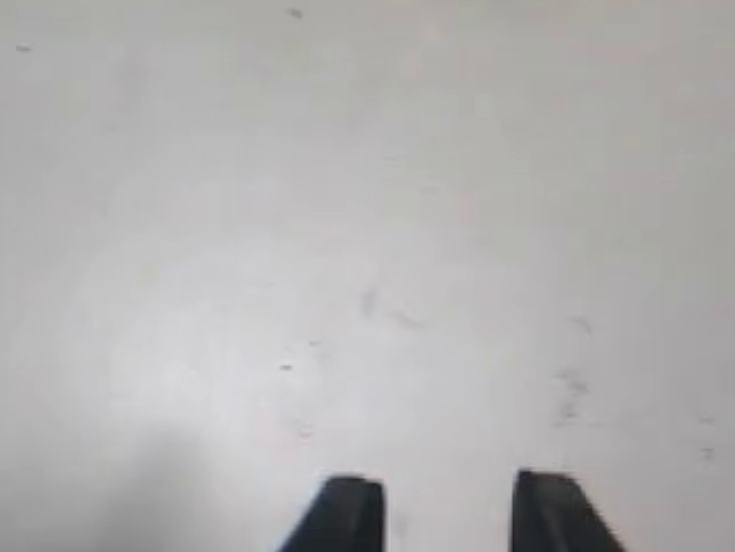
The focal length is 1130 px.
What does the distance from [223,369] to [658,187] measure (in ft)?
0.641

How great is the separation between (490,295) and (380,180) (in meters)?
0.076

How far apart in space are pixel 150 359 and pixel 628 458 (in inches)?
8.85

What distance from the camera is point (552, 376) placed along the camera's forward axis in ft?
1.291

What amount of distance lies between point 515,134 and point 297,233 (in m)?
0.104

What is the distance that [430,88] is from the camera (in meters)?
0.463

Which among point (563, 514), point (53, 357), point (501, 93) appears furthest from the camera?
point (53, 357)

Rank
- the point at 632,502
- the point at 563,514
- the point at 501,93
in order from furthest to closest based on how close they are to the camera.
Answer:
the point at 501,93 > the point at 632,502 > the point at 563,514

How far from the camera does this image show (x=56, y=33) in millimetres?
610

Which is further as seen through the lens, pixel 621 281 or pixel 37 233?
pixel 37 233

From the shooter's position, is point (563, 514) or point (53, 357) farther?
point (53, 357)

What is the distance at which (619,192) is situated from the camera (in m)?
0.400

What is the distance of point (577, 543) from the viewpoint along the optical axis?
0.320 ft

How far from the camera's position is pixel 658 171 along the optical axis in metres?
0.395

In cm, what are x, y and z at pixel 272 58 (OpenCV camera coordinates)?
(-4.3, -9.9, 51.8)

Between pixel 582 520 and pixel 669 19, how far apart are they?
1.120 feet

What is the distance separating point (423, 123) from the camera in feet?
1.506

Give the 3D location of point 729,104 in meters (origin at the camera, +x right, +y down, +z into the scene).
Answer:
(0.126, -0.060, 0.387)

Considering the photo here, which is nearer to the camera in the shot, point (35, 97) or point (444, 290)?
point (444, 290)

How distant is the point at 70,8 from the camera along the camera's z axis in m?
0.610

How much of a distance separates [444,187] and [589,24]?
0.084m

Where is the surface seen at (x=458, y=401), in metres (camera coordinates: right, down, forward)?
(0.033, 0.046, 0.411)

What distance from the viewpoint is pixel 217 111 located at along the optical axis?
0.527 metres
